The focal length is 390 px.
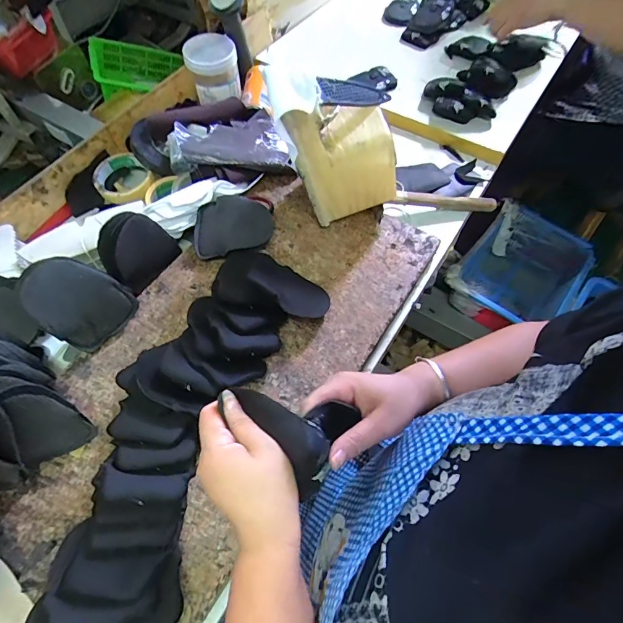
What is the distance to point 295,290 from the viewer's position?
496 millimetres

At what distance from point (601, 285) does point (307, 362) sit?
92.8cm

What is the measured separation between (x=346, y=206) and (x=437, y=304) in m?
0.647

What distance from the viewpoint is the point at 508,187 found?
43.57 inches

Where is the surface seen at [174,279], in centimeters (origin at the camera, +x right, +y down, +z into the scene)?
(-18.5, -4.3, 53.0)

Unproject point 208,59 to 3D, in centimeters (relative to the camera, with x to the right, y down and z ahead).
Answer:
(-17.1, -42.0, 65.3)

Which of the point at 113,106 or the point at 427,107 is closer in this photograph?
the point at 427,107

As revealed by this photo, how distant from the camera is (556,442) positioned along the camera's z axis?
21.9cm

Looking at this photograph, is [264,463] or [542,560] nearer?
[542,560]

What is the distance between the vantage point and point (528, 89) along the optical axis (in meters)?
0.753

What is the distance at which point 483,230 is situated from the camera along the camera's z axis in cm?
115.3

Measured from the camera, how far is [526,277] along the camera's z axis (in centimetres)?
114.5

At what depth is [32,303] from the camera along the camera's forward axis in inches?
16.31

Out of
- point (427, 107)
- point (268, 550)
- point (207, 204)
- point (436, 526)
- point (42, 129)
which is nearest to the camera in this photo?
point (436, 526)

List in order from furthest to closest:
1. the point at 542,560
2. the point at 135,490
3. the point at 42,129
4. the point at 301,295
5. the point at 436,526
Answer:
the point at 42,129 > the point at 301,295 > the point at 135,490 > the point at 436,526 > the point at 542,560

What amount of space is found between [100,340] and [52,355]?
8.5cm

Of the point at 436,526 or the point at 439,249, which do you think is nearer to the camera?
the point at 436,526

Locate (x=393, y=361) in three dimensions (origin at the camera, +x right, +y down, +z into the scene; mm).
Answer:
(261, 158, 1250)

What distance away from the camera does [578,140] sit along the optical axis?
992 millimetres

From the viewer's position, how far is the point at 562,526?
0.185 meters

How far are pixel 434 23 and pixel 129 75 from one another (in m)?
1.751

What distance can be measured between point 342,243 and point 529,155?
758 mm

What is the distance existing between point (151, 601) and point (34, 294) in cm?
31.6
